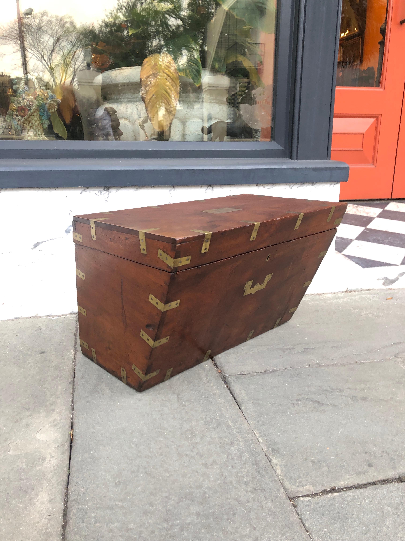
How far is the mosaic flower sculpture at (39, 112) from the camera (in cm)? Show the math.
Opposite edges: (36, 78), (36, 140)
True size ~ 26.9 cm
Size in pixels = 140 - 78 = 62 px
Focal length ~ 390 px
Depth = focal length * true size / size in pixels = 390 * 26.9 / 62 = 169.2 cm
